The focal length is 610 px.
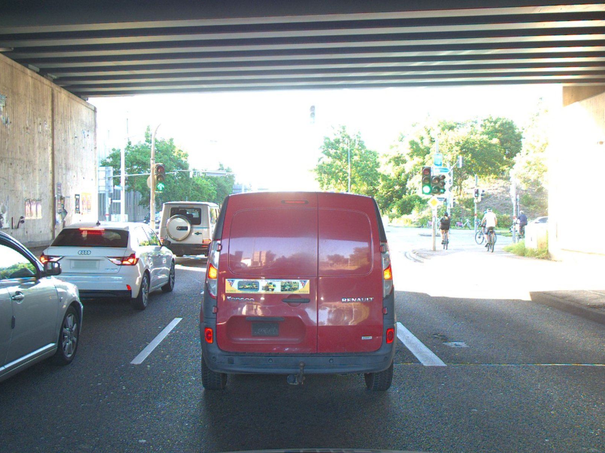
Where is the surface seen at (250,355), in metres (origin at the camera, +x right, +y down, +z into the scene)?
(-0.43, 1.02, 5.04)

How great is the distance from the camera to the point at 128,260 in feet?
32.1

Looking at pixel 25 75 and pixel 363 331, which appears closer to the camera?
pixel 363 331

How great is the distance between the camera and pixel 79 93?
64.6 feet

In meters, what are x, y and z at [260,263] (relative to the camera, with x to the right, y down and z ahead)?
(-0.35, 0.30, 5.07)

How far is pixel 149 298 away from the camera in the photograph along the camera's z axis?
10499mm

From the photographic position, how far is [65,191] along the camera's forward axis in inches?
678

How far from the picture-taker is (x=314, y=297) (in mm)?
5114

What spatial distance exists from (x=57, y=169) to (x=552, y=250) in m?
15.3

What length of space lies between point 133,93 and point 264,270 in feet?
52.4

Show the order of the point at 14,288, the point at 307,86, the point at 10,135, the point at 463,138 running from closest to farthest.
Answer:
the point at 14,288
the point at 10,135
the point at 307,86
the point at 463,138

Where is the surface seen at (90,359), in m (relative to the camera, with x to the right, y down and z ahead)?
(-2.30, 1.38, 6.63)

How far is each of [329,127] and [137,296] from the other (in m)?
67.7

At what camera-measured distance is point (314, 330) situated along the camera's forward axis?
5.08 metres

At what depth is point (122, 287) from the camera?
31.6 feet

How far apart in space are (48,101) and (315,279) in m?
13.2

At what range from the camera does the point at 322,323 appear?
5073 millimetres

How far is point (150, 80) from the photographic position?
17.4 metres

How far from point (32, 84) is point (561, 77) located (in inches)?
557

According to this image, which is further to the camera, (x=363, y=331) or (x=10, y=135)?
(x=10, y=135)

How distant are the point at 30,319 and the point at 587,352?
610cm

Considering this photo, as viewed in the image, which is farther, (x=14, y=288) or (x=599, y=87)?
(x=599, y=87)

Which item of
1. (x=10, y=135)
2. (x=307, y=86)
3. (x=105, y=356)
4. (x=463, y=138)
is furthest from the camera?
(x=463, y=138)
